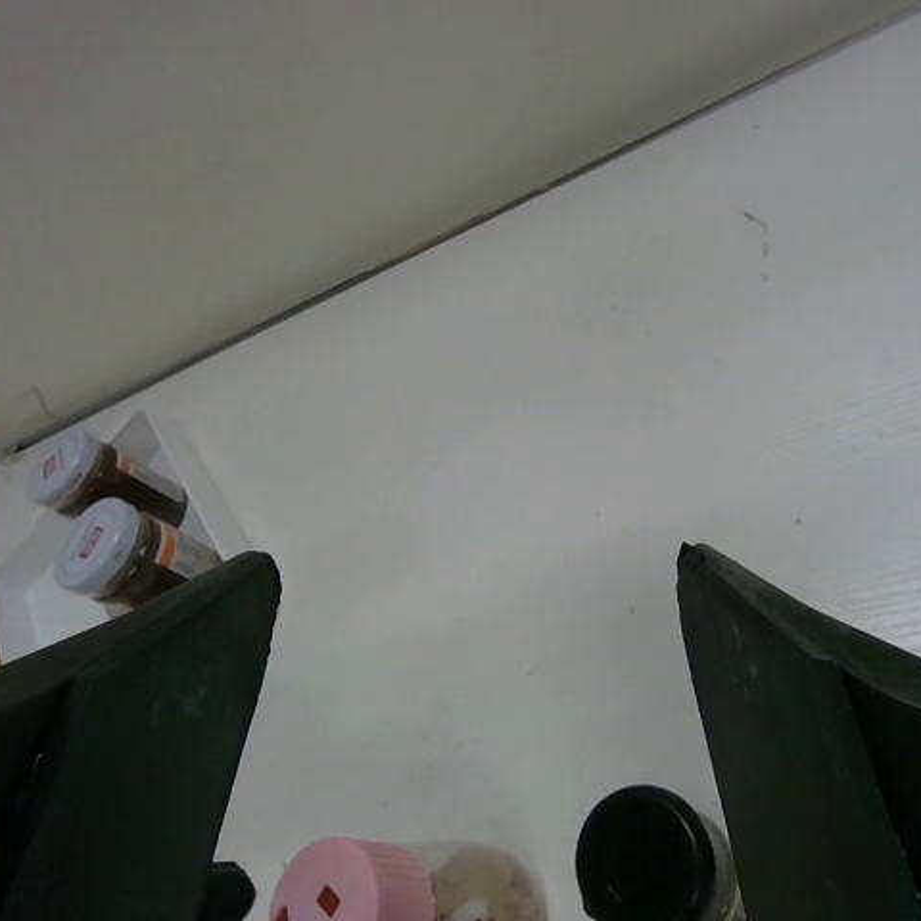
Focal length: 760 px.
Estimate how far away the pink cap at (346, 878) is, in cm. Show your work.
Physical size ≈ 5.1 cm
Edge pixels: (281, 878), (430, 878)
Size in pixels = 430 − 281 = 149 px
Depth = focal length × physical size ÷ size in pixels = 760 × 5.1 ÷ 149 = 26.0 cm
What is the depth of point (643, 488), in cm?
39.4
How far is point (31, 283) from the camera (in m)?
0.662
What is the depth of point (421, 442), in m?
0.499
